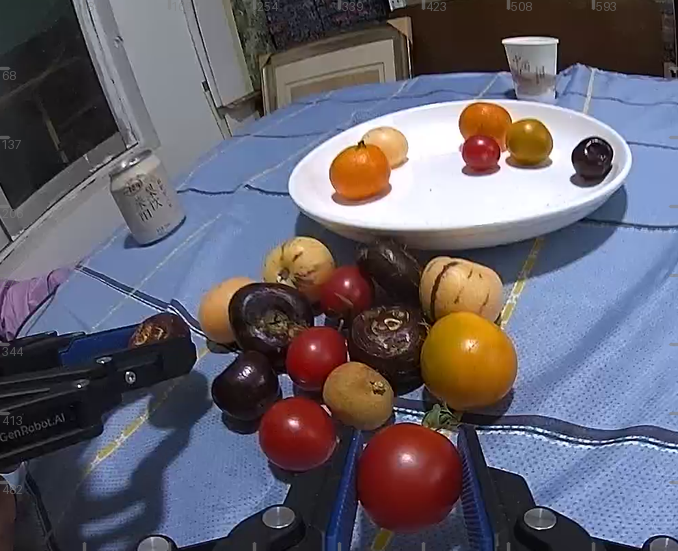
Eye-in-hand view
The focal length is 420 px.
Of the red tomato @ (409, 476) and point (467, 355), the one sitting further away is point (467, 355).
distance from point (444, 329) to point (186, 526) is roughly 140 millimetres
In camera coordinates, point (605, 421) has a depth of 132 millimetres.
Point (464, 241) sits 212 millimetres from the camera.
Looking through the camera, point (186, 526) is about 151 millimetres away.
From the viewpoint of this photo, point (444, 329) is 157 millimetres away.
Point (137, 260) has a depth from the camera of 402 millimetres.
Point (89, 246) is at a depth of 1228 millimetres.
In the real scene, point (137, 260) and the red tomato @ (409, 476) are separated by 389 millimetres, point to point.
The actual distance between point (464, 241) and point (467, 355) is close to 84 millimetres.
